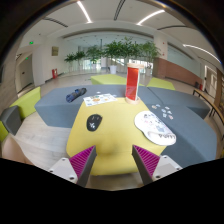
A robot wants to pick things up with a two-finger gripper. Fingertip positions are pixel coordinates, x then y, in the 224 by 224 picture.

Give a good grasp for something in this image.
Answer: [[85, 121], [102, 124]]

